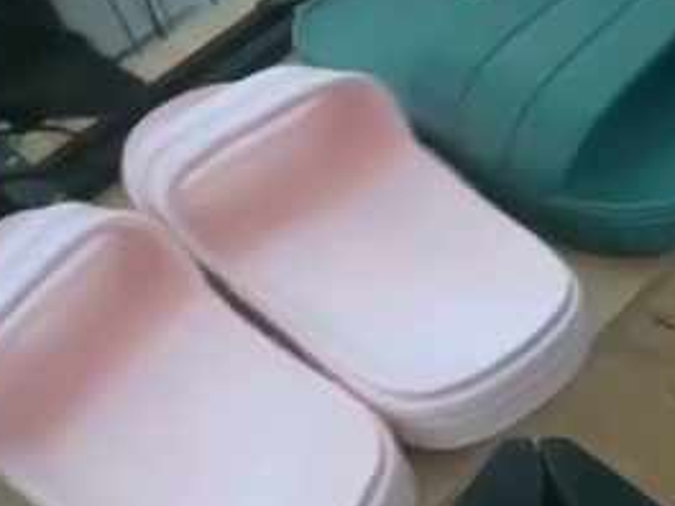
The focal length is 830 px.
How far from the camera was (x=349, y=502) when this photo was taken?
0.21 meters

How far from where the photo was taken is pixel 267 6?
0.86m

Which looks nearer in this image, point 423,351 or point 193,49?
point 423,351

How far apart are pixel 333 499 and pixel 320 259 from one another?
0.10 metres

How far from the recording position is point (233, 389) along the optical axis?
261 millimetres

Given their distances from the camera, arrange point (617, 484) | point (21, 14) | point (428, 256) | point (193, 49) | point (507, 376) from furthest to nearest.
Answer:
point (193, 49) → point (21, 14) → point (428, 256) → point (507, 376) → point (617, 484)

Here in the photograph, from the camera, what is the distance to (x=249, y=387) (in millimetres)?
258

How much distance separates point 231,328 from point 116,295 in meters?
0.04

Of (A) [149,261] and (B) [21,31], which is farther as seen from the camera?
(B) [21,31]

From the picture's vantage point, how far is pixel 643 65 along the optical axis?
272 mm

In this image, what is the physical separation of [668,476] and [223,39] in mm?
622

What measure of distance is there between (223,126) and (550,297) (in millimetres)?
141

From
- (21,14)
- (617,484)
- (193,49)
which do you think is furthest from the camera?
(193,49)

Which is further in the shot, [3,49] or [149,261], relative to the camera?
[3,49]

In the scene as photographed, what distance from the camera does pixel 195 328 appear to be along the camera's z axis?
11.28 inches

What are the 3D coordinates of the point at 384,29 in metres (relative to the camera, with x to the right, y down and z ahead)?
(0.021, -0.094, 0.361)

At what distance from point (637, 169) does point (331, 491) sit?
147 millimetres

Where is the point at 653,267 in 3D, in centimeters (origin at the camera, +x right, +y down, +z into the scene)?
(10.8, 0.4, 27.4)

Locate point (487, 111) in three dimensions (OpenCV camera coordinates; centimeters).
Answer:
(5.2, -4.8, 28.5)

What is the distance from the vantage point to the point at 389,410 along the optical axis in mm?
234

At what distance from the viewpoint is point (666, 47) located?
276mm

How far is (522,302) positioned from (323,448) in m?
0.07

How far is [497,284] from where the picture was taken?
250 millimetres
